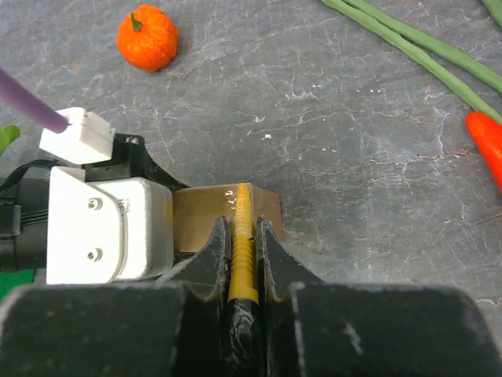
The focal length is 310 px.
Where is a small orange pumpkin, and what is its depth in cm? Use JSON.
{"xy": [147, 37], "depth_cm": 36.9}
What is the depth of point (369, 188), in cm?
29.6
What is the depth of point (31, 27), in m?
0.541
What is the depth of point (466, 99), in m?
0.275
